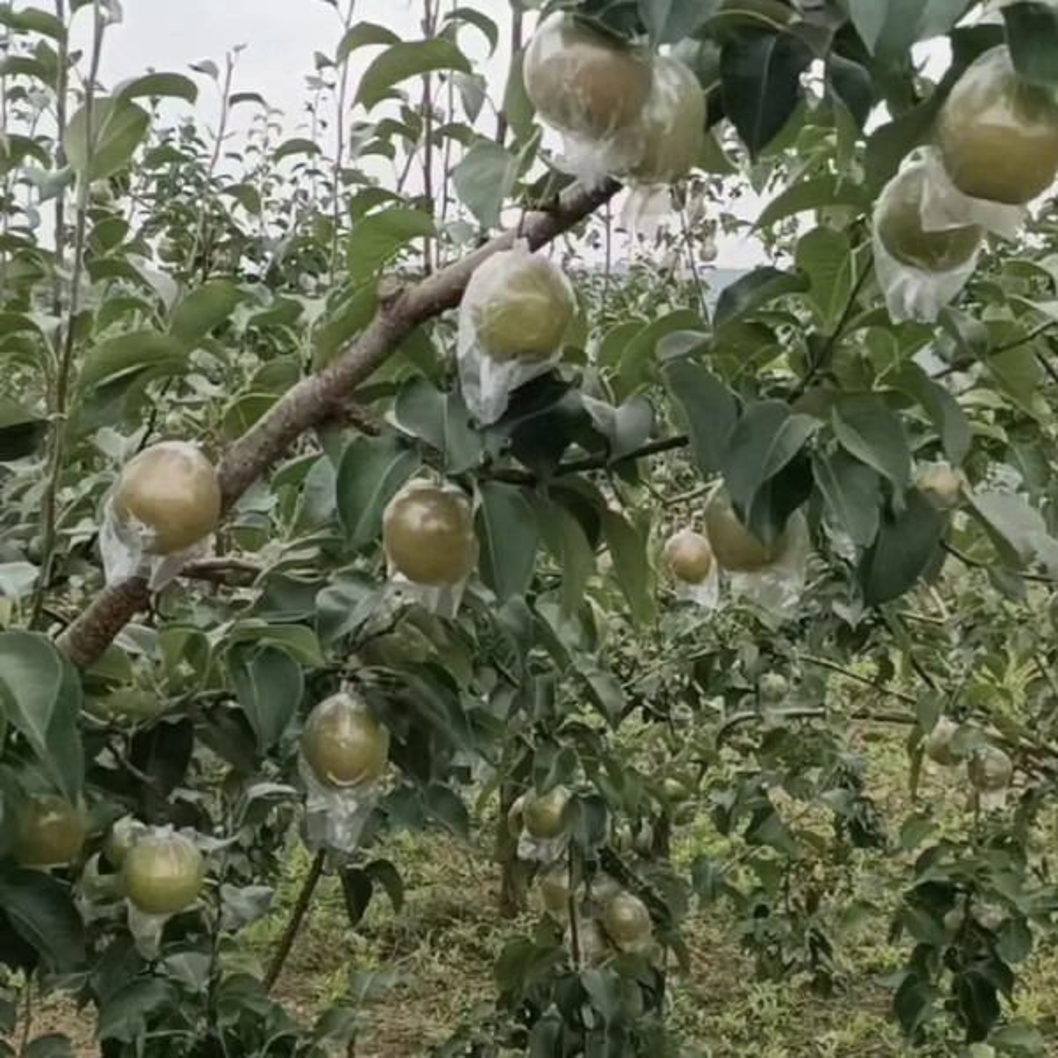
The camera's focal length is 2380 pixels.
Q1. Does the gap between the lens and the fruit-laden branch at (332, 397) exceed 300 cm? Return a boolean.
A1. false

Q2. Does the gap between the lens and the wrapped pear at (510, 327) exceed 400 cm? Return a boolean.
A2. false

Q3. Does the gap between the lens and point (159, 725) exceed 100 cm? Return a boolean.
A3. true

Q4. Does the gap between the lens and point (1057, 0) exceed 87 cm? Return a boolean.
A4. true

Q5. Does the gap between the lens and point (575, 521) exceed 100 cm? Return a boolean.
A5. true

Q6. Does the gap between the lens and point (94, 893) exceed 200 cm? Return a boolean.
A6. true

